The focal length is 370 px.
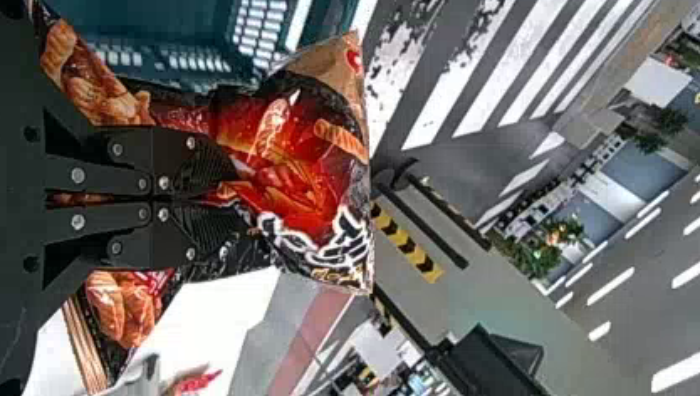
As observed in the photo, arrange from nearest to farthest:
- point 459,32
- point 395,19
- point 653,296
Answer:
point 395,19, point 459,32, point 653,296

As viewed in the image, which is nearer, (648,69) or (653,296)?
(653,296)

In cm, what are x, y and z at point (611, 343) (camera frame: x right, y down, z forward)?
(357.7, 198.9, 493.2)

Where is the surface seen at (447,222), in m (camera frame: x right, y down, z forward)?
(0.828, 0.208, 3.103)

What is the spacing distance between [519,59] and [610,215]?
11917mm

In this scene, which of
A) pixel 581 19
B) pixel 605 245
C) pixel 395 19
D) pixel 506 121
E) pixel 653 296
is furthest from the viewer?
pixel 605 245

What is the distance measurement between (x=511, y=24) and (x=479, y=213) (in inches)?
182.74

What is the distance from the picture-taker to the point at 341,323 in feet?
17.961

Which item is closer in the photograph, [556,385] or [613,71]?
[556,385]

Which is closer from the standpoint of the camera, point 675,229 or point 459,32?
point 459,32

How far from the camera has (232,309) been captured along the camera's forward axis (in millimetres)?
867

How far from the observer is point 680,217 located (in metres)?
7.728

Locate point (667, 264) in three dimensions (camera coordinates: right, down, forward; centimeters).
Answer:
(518.4, 108.7, 590.3)

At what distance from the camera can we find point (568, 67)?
406.3cm

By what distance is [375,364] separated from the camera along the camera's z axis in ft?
21.868

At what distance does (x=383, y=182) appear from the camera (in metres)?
2.752

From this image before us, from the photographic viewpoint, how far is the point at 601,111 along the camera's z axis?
656.8 cm

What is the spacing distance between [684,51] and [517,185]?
160.19 inches

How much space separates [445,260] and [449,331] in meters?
0.494

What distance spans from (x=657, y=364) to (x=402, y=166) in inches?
133.57

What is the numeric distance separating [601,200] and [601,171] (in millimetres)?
972

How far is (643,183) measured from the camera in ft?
37.641

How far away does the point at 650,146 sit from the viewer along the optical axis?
11.174 metres
